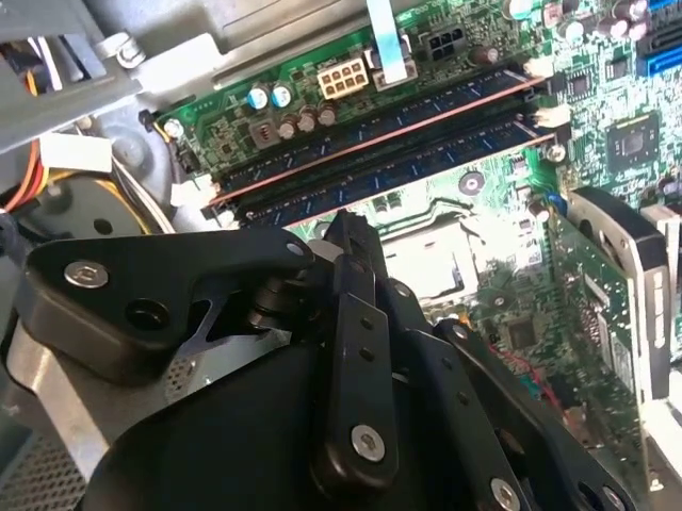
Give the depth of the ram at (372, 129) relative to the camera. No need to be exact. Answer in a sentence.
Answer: The depth of the ram at (372, 129) is 0.17 meters.
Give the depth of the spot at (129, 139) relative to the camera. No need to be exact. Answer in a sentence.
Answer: The depth of the spot at (129, 139) is 0.21 meters.
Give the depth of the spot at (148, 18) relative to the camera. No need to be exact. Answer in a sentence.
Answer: The depth of the spot at (148, 18) is 0.18 meters.
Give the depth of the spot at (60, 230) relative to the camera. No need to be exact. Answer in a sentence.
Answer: The depth of the spot at (60, 230) is 0.23 meters.
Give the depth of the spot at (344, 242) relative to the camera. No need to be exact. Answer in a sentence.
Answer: The depth of the spot at (344, 242) is 0.13 meters.
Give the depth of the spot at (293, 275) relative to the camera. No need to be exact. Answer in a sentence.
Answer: The depth of the spot at (293, 275) is 0.11 meters.
